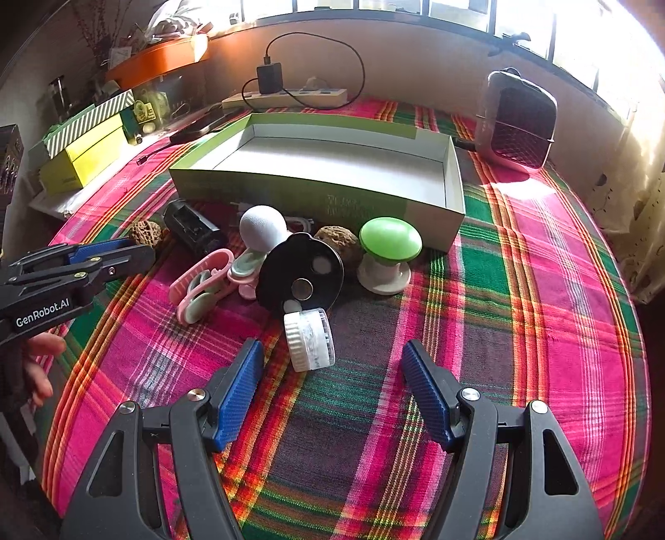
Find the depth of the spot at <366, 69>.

0.401 metres.

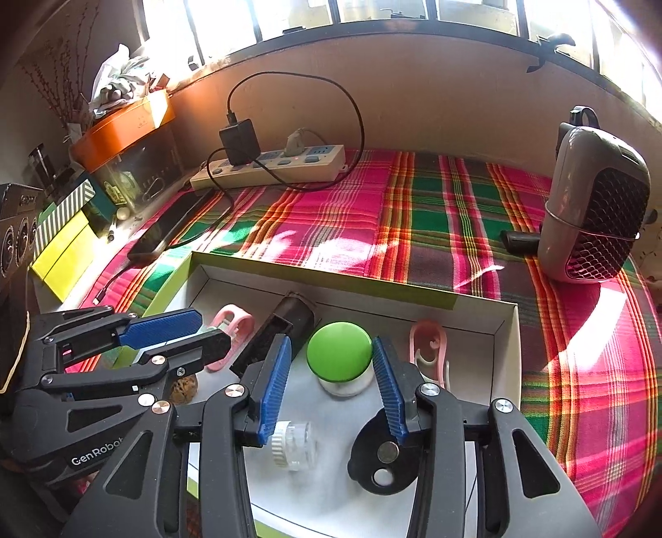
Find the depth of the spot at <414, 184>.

0.280 metres.

